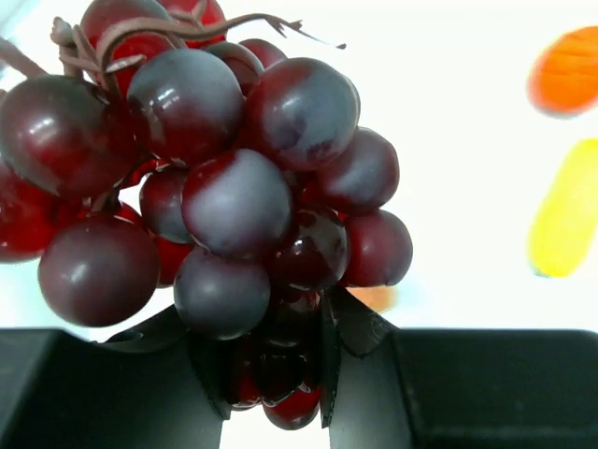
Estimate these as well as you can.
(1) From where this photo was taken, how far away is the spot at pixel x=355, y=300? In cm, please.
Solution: 10.0
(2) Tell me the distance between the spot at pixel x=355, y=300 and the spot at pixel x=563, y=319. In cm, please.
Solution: 36.1
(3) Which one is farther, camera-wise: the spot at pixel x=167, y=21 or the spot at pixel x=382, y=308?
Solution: spot at pixel x=382, y=308
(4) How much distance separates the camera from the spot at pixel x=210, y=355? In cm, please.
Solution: 9.8
